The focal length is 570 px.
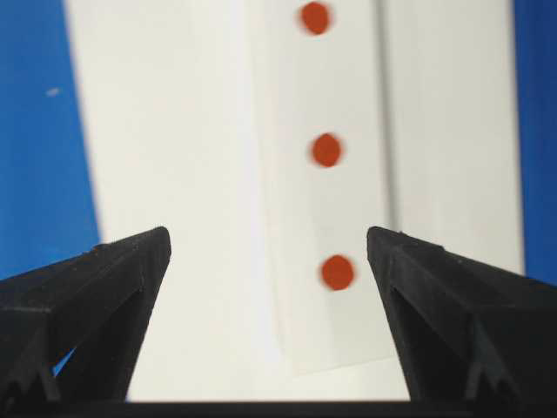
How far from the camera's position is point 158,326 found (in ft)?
0.983

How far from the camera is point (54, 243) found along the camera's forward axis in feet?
0.937

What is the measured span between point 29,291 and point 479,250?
269mm

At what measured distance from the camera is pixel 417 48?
0.298 meters

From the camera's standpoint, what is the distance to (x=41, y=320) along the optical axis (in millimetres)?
84

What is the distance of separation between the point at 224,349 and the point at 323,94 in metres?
0.144

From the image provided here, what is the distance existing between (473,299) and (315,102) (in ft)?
0.679

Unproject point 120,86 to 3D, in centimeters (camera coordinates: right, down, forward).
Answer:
(-7.7, -6.5, 28.2)

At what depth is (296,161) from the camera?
294 millimetres

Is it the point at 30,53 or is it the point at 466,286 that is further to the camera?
the point at 30,53

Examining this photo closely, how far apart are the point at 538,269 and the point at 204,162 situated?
19.7cm

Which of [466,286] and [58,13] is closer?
[466,286]

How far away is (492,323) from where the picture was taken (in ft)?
0.277

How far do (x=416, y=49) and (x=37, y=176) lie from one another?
205mm

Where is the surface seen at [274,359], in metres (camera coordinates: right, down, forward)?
(0.000, 0.078, 0.309)

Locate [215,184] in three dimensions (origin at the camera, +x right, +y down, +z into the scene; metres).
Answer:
(-0.031, -0.017, 0.295)

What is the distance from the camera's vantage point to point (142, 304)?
0.463 ft

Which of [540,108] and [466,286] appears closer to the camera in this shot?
[466,286]

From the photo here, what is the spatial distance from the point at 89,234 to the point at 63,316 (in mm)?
206

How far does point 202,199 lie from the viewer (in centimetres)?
29.5

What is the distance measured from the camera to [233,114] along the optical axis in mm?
290
